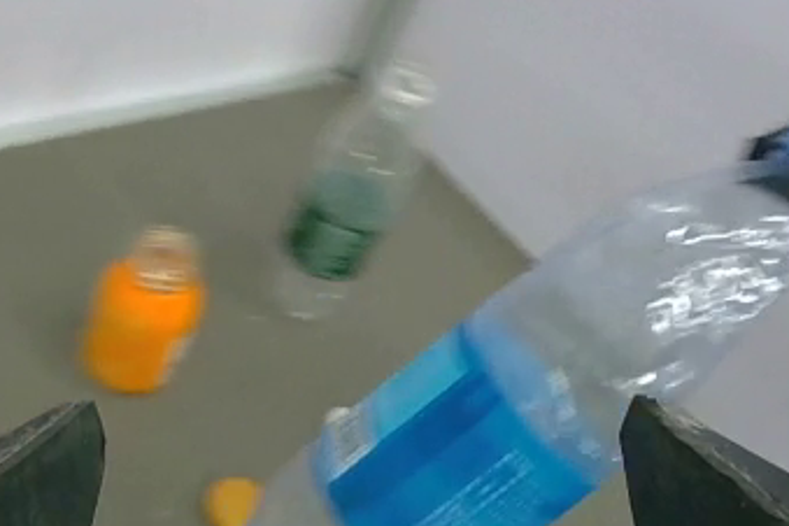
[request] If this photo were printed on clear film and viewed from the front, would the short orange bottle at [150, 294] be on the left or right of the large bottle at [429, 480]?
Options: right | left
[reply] left
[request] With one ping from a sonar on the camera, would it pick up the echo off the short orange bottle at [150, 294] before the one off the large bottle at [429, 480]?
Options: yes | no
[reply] no
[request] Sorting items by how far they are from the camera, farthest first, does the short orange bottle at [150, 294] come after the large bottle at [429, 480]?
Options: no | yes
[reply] no
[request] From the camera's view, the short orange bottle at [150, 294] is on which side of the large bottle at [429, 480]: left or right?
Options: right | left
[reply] left
